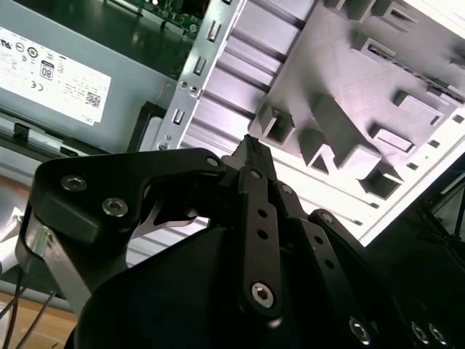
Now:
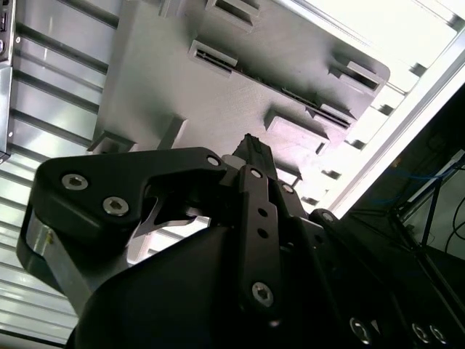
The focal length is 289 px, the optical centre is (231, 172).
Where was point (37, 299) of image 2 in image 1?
hidden
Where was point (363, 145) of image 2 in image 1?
[462, 119]
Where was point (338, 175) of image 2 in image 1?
[438, 144]
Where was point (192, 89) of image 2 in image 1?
[346, 75]
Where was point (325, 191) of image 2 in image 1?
[425, 158]
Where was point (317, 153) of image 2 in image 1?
[431, 124]
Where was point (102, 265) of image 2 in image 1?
on the gripper
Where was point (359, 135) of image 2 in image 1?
[461, 112]
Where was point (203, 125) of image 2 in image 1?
[347, 102]
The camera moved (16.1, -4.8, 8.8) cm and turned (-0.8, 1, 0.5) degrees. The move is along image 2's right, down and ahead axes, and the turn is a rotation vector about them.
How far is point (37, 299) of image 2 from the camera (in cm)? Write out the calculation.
Same point in image 1: hidden, so can't triangulate
Depth by eye: about 42.1 cm
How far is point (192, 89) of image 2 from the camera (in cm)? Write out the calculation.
Same point in image 1: (346, 75)
Lens distortion: small
Without the rotation = (346, 75) rotated by (0.8, -1, -0.5) degrees = (340, 70)
Shift in x = 340 - 192 = 148 px
Pixels from centre = 340 - 231 = 109 px
Depth = (focal length * move right - pixels from centre * move ahead) / shift = (289 * 16.1 - 109 * 8.8) / 148 = (4652.9 - 959.2) / 148 = 3693.7 / 148 = 25.0 cm
